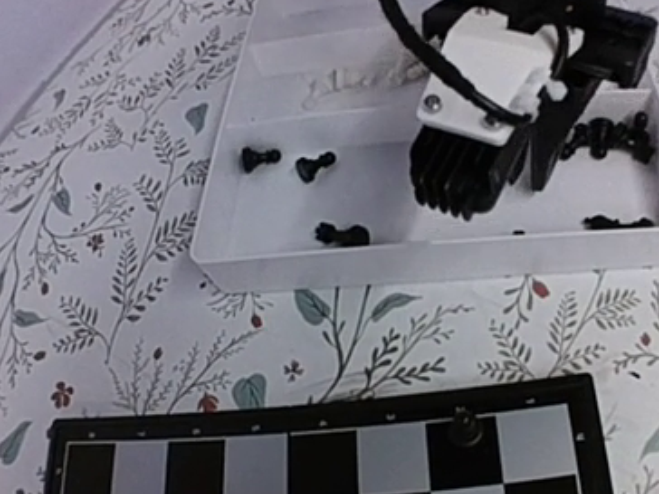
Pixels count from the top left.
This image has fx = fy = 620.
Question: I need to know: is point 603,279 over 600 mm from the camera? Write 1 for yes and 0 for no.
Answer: 0

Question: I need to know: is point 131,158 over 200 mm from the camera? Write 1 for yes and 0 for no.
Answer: 1

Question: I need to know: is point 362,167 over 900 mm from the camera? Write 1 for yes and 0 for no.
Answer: 0

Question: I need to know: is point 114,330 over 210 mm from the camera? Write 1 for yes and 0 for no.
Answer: 1

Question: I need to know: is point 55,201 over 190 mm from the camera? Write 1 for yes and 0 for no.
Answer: 1

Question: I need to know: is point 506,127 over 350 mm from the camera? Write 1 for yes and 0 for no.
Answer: 0

